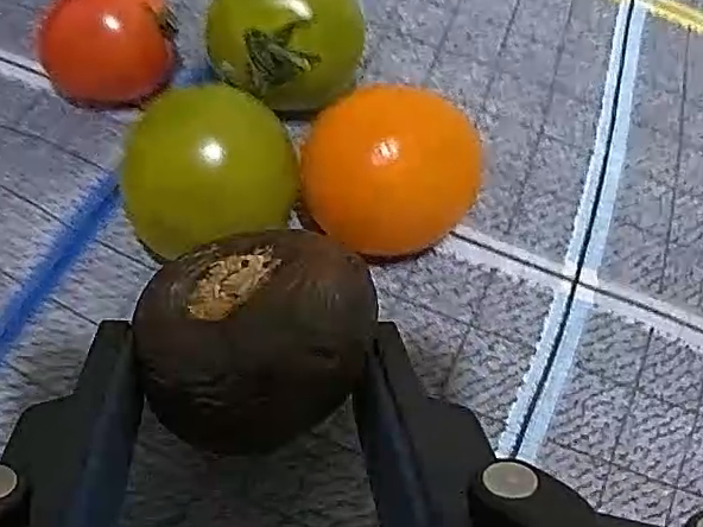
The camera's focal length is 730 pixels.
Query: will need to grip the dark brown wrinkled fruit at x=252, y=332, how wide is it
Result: 3.7 cm
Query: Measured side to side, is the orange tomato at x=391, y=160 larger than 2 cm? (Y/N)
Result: Y
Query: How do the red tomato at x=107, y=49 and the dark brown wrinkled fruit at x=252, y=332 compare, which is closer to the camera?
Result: The dark brown wrinkled fruit
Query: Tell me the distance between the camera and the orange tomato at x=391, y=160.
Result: 13.3 cm
